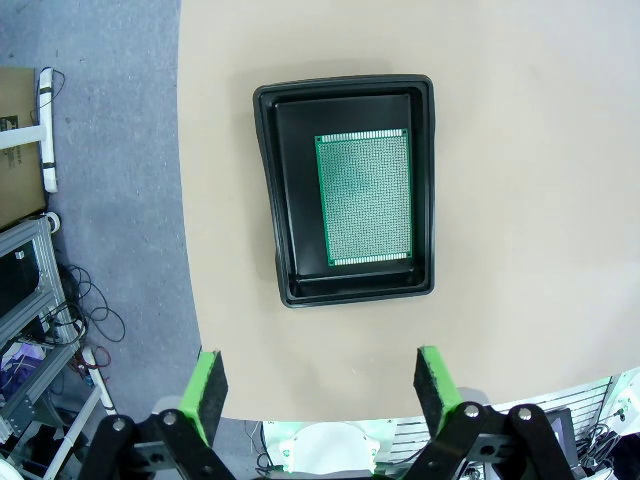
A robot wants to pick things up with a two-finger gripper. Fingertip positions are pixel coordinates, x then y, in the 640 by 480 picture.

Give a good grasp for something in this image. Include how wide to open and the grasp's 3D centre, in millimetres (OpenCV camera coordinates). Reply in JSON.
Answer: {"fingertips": [[399, 189], [436, 186]], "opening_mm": 34, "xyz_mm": [86, -50, 304]}

